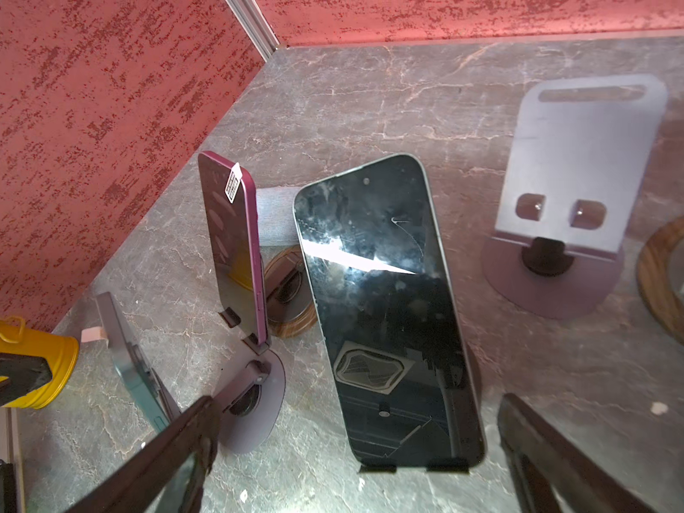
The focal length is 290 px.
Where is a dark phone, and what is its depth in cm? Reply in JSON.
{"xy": [364, 214], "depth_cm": 14.2}
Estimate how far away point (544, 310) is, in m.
0.199
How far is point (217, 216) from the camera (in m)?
0.227
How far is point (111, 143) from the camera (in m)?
0.504
